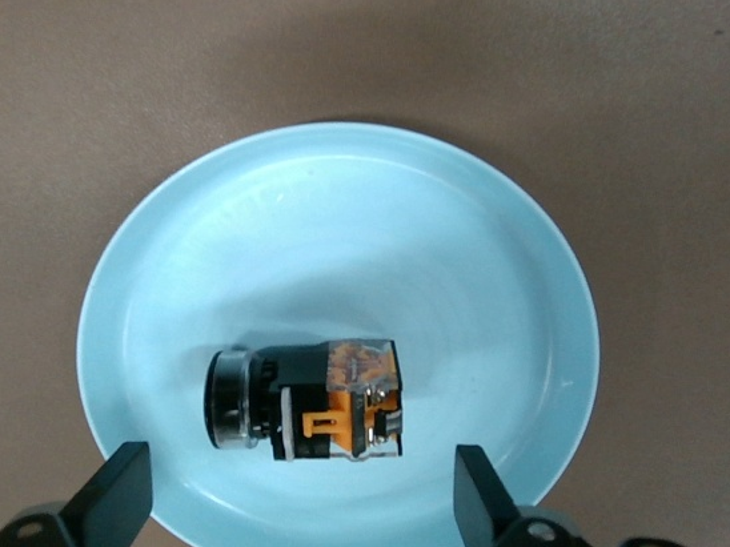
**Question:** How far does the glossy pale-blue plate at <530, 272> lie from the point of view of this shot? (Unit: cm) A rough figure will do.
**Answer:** 18 cm, roughly.

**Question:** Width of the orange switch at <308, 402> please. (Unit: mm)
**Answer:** I'd put it at 40 mm.

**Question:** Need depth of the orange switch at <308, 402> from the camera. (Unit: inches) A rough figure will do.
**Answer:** Its depth is about 7 in.

